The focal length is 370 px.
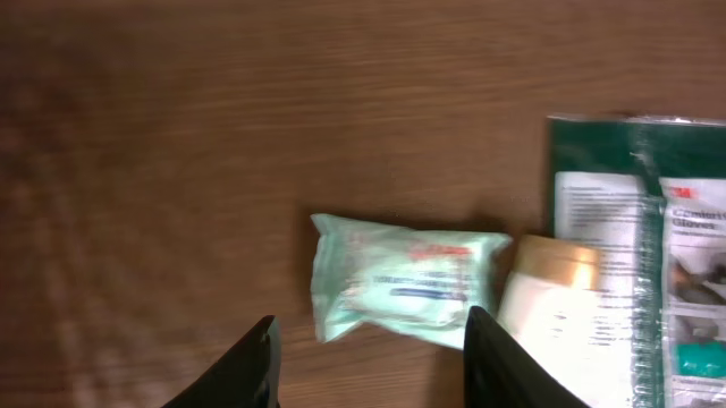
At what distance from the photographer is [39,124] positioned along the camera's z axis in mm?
262

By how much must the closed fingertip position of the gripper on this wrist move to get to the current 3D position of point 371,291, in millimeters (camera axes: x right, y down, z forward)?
(5, 20, 131)

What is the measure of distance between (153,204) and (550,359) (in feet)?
0.921

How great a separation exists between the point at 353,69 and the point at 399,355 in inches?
8.21

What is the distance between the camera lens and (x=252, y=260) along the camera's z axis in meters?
0.260

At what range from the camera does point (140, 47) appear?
267 millimetres

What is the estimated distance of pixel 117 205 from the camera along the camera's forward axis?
10.23 inches

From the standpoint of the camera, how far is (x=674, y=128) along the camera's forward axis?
0.269 metres

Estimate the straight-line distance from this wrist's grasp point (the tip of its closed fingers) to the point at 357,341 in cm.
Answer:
17.5

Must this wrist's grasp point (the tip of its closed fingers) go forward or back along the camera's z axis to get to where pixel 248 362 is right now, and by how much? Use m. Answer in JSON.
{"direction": "back", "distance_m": 0.023}

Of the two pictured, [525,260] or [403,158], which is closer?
[525,260]

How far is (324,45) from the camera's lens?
0.887 feet

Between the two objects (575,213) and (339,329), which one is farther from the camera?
(575,213)

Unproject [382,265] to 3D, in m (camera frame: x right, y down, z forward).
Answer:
(0.011, 0.038, 0.228)

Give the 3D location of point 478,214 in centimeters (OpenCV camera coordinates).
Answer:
(8.2, 0.7, 26.6)

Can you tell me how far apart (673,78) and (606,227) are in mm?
132

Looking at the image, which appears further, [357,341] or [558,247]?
[357,341]

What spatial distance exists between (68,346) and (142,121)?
0.165 meters

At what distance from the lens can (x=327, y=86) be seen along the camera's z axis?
0.269 m

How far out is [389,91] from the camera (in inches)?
10.62

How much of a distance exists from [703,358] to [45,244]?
0.458 metres

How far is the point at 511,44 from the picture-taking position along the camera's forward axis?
0.898 feet

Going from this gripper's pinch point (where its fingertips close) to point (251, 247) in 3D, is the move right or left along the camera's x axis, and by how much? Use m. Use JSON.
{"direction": "left", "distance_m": 0.079}

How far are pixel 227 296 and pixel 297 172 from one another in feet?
0.329

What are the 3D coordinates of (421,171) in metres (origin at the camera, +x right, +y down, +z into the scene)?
(0.041, -0.024, 0.267)
